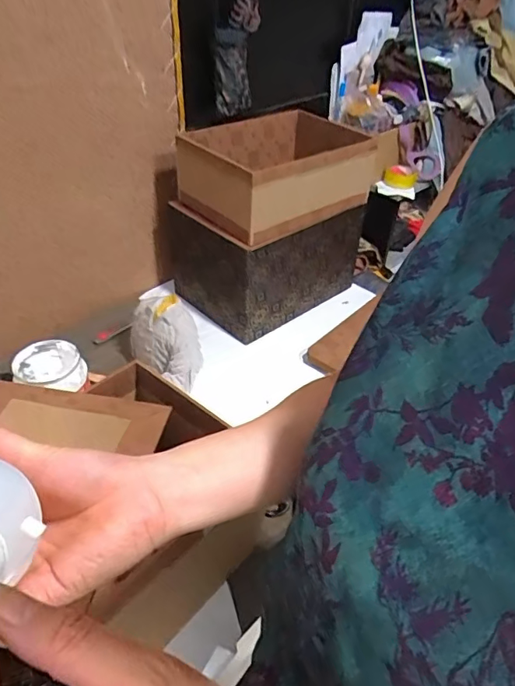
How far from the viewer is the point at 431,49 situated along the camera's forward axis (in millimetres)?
1745

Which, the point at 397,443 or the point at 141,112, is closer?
the point at 397,443

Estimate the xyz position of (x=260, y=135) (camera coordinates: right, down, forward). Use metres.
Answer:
(0.006, -0.483, 1.154)

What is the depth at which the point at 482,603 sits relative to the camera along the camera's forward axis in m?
0.179

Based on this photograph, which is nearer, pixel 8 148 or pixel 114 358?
pixel 8 148

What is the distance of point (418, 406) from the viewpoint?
8.79 inches

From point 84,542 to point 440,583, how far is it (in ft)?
0.613

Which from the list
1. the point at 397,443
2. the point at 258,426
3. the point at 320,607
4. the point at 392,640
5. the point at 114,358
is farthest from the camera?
the point at 114,358

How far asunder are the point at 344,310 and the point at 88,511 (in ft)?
3.353

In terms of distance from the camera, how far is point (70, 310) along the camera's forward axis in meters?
1.159

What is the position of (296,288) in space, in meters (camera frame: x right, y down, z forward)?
(0.085, -0.121, 1.091)

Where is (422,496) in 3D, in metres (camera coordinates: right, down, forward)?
(0.071, 0.066, 0.214)

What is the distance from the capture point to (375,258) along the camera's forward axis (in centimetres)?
168.9

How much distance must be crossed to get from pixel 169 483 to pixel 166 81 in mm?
1014

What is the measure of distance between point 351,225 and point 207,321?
405 millimetres

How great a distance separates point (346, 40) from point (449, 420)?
5.917ft

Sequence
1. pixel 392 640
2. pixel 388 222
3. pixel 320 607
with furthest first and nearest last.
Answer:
pixel 388 222 > pixel 320 607 > pixel 392 640

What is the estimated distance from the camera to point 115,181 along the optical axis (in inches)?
42.44

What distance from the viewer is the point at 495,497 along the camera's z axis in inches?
7.38

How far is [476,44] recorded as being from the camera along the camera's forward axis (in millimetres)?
1731

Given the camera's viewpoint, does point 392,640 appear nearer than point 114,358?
Yes

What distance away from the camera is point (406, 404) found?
9.06 inches

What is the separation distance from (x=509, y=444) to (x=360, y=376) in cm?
9.5
